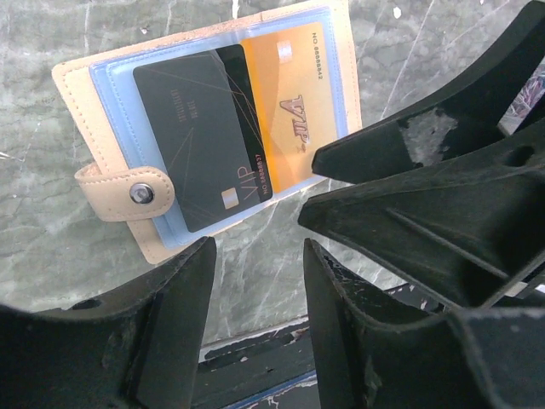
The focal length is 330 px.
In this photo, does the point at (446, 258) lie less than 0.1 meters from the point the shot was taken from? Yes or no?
no
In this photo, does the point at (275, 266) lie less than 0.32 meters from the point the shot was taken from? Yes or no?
yes
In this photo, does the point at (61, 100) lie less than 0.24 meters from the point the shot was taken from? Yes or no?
yes
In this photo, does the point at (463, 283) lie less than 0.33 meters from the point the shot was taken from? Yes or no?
yes
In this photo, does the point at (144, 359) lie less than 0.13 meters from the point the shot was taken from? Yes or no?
yes
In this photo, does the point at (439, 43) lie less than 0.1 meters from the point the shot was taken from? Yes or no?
no
